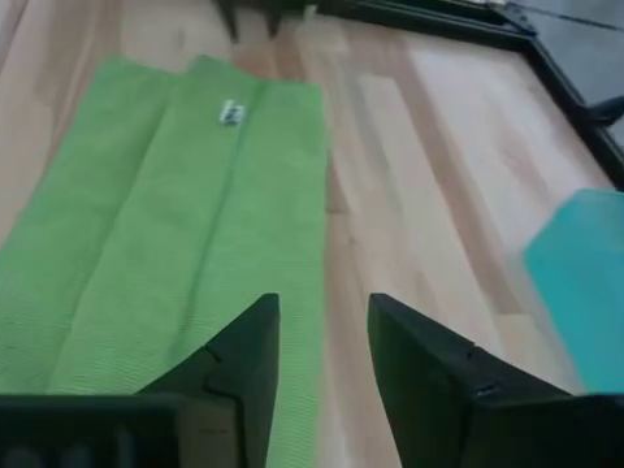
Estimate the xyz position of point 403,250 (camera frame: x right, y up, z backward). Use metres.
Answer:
(0.068, -0.012, -0.325)

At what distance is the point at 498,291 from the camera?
0.332 meters

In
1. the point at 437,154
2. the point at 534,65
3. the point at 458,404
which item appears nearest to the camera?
the point at 458,404

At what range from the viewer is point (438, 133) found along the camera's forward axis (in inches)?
16.81

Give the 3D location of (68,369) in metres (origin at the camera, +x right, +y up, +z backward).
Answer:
(-0.123, -0.069, -0.204)

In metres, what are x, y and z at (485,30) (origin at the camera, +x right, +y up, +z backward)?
(0.223, 0.263, -0.560)

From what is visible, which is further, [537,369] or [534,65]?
[534,65]

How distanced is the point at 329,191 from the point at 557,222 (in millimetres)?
173

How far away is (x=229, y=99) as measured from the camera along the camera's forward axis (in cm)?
35.5

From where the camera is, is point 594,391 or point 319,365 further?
point 594,391

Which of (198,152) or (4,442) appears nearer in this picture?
(4,442)

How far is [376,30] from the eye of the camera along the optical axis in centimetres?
50.7

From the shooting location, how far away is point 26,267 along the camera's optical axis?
0.737 feet

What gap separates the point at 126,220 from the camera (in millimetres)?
261

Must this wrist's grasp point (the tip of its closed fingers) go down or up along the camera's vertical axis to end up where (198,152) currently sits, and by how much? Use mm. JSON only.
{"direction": "up", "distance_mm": 80}

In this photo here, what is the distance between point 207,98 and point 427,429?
328 mm

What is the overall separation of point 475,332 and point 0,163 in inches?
13.28

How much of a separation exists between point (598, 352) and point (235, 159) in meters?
0.289

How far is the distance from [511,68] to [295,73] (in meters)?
0.317

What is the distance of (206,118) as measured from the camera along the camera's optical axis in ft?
1.095

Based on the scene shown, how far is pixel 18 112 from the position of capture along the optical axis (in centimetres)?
28.3

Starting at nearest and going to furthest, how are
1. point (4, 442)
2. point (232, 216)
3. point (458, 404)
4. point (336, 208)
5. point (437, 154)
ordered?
point (4, 442) → point (458, 404) → point (232, 216) → point (336, 208) → point (437, 154)

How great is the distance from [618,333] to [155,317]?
293mm

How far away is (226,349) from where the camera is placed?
0.233ft

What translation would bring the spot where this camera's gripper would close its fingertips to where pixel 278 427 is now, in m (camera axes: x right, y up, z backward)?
(-0.021, -0.084, -0.113)

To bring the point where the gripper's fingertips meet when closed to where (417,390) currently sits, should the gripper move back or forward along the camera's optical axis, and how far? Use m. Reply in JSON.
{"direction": "back", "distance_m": 0.031}

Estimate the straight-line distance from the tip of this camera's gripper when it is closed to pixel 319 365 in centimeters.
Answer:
15.1
